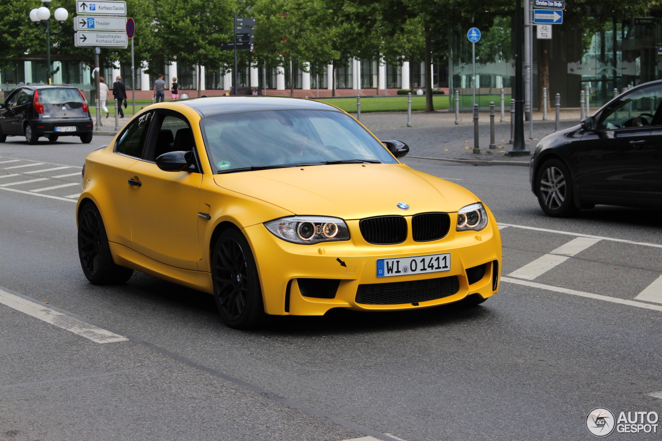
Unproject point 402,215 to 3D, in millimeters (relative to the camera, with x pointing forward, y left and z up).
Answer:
(5492, -425, 28)

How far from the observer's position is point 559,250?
8805 mm

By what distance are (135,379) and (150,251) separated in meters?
2.01

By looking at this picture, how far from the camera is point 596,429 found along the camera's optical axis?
155 inches

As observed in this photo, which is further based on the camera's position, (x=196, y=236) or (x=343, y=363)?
(x=196, y=236)

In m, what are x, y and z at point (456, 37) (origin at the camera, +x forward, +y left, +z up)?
(41.12, -5.59, 8.11)

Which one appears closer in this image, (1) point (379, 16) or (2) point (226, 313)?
(2) point (226, 313)

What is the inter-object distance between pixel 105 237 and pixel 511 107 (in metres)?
15.8

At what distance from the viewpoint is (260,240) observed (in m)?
5.43

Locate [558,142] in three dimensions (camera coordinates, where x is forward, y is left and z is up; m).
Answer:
(11.07, -2.72, 0.93)

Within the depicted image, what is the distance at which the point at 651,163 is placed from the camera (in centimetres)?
989

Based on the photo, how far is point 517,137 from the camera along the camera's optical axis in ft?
64.5

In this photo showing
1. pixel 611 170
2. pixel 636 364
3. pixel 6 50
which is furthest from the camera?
pixel 6 50

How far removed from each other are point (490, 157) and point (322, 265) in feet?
49.0

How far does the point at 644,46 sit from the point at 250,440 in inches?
1582

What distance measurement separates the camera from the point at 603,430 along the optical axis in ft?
12.9

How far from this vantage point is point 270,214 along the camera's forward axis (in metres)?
5.48

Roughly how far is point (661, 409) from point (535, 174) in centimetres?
744

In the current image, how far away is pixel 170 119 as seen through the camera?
6.93 m

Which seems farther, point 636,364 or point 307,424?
point 636,364

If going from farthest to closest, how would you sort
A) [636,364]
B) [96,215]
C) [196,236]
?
[96,215]
[196,236]
[636,364]

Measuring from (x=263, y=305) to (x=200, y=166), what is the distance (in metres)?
1.22

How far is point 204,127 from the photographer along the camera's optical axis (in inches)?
256
